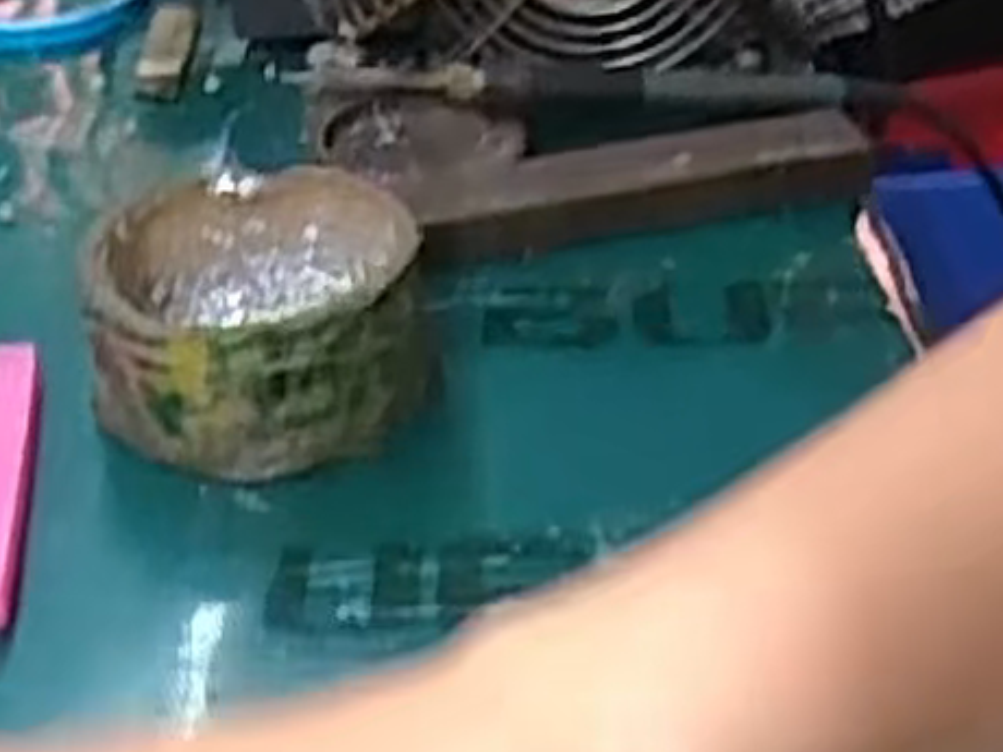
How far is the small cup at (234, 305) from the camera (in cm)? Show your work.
Endpoints: (85, 324), (426, 324)
True span ≈ 9.0 cm
Span in pixels = 426 − 85 = 341 px
Focal length ≈ 1680 px
Distance = focal length × true span / span in pixels = 1680 × 9.0 / 341 = 44.3 cm
